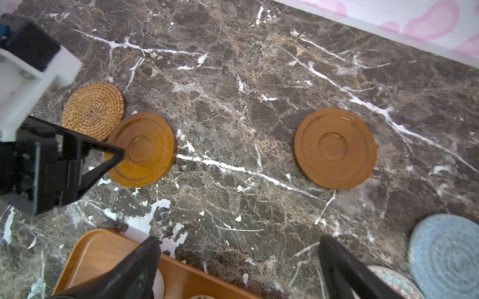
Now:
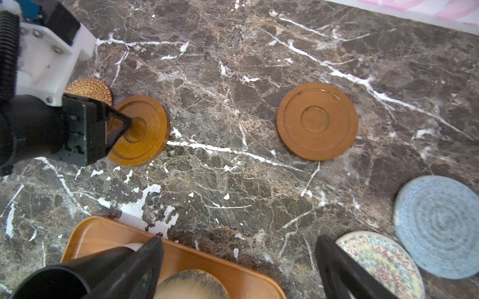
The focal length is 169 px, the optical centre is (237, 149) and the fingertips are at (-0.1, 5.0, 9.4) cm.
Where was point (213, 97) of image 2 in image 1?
[230, 113]
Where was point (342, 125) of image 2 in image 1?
[360, 154]
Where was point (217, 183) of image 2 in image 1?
[230, 203]
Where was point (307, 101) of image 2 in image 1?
[326, 127]
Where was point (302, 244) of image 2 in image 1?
[314, 274]
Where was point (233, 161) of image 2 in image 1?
[247, 182]
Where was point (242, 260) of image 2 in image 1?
[251, 286]
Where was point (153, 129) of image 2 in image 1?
[159, 151]
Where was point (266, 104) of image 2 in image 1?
[283, 126]
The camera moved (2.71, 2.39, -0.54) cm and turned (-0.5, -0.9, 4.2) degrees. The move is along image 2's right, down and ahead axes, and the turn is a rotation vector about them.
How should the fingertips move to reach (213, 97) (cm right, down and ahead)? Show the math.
In image 1: (230, 113)
Lens distortion: small
Corrected for the turn = (230, 113) rotated by (0.5, 0.9, -4.2) degrees = (230, 112)
Shift in x = 230 - 213 = 17 px
Pixels from centre = 230 - 237 = -7 px
Depth = (focal length * move right - pixels from centre * move ahead) / shift = (169 * 2.71 - (-7) * (-0.54)) / 17 = (457.99 - 3.78) / 17 = 454.21 / 17 = 26.7 cm
Right of the camera: about -3.8 cm
Down from the camera: about -7.6 cm
From the fingertips = (right, down, depth) - fingertips = (-3.8, -7.6, 26.7) - (-0.1, 5.0, 9.4) = (-3.7, -12.6, 17.3) cm
Would closing now pinch that exact spot? no
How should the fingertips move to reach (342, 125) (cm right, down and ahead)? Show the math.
In image 1: (360, 154)
Lens distortion: small
Corrected for the turn = (360, 154) rotated by (0.5, 0.9, -4.2) degrees = (364, 143)
Shift in x = 364 - 342 = 22 px
Pixels from centre = 364 - 237 = 127 px
Depth = (focal length * move right - pixels from centre * move ahead) / shift = (169 * 2.71 - 127 * (-0.54)) / 22 = (457.99 - (-68.58)) / 22 = 526.57 / 22 = 23.9 cm
Right of the camera: about 14.7 cm
Down from the camera: about -3.2 cm
From the fingertips = (right, down, depth) - fingertips = (14.7, -3.2, 23.9) - (-0.1, 5.0, 9.4) = (14.8, -8.2, 14.5) cm
Would closing now pinch that exact spot? no
